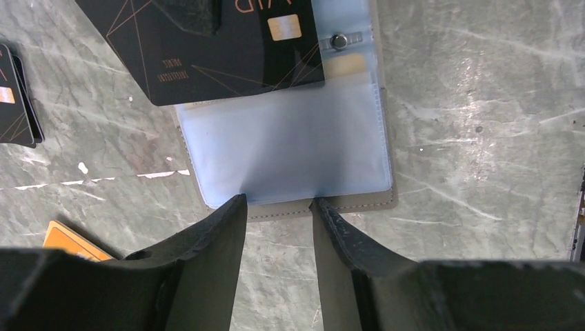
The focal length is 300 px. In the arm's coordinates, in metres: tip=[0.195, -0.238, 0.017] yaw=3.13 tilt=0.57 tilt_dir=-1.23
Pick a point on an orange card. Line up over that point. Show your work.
Orange card: at (61, 239)
Going straight down, the gripper lands at: (280, 199)
Gap right in the picture ≈ -0.150 m
Gap up in the picture ≈ -0.047 m
Picture right, in the arm's axes = (cos(yaw), sin(yaw)) = (cos(3.13), sin(3.13)) = (-1.000, 0.012)
Picture up, in the arm's axes = (-sin(yaw), cos(yaw)) = (-0.012, -1.000)
Move = gap right * picture right + gap up * picture up = -0.150 * (-1.000, 0.012) + (-0.047) * (-0.012, -1.000) = (0.151, 0.045) m
Goal = tip + move = (0.195, -0.238) + (0.151, 0.045) = (0.346, -0.193) m
Length of the move = sqrt(0.151^2 + 0.045^2) = 0.158 m
Lined up already (within 0.02 m)? 0.158 >= 0.02, so no
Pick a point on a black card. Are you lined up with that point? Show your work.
Black card: at (256, 58)
Going straight down, the gripper lands at: (280, 199)
Gap right in the picture ≈ -0.006 m
Gap up in the picture ≈ 0.068 m
Picture right, in the arm's axes = (cos(yaw), sin(yaw)) = (cos(3.13), sin(3.13)) = (-1.000, 0.012)
Picture up, in the arm's axes = (-sin(yaw), cos(yaw)) = (-0.012, -1.000)
Move = gap right * picture right + gap up * picture up = -0.006 * (-1.000, 0.012) + 0.068 * (-0.012, -1.000) = (0.005, -0.068) m
Goal = tip + move = (0.195, -0.238) + (0.005, -0.068) = (0.200, -0.306) m
Length of the move = sqrt(0.005^2 + (-0.068)^2) = 0.068 m
Lined up (within 0.02 m)? 0.068 >= 0.02, so no
